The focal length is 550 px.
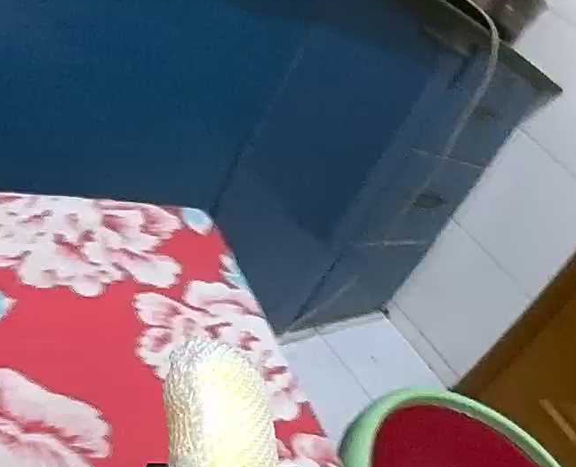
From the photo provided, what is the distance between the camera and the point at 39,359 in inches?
9.82

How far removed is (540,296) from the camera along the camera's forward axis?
3.826 ft

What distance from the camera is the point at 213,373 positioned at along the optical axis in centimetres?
12.4

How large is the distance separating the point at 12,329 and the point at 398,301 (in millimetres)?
1301

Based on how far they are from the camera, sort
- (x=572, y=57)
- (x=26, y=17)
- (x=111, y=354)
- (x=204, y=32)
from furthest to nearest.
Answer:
(x=572, y=57) → (x=204, y=32) → (x=26, y=17) → (x=111, y=354)

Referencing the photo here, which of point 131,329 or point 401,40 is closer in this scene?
point 131,329

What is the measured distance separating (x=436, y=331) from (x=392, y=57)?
2.769ft

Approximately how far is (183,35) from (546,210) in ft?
3.153

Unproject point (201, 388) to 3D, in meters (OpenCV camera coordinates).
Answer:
(-0.020, 0.035, 0.120)

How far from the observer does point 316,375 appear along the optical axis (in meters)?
1.170

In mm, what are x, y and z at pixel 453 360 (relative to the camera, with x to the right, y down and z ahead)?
(442, 320, 1373)

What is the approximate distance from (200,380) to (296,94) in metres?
0.631

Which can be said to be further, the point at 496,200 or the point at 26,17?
the point at 496,200

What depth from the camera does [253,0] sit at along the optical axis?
1.871ft

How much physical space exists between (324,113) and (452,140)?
0.399m

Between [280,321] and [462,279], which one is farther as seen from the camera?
[462,279]

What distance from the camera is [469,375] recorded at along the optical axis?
4.242ft

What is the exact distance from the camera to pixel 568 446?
1084 millimetres

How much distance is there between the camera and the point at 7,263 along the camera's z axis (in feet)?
0.960

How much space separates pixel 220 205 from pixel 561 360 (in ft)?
2.756

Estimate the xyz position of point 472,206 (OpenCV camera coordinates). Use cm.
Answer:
(45.6, -7.9, 131.0)

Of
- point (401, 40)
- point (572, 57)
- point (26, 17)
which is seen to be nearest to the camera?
point (26, 17)

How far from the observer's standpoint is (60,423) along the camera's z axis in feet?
0.740
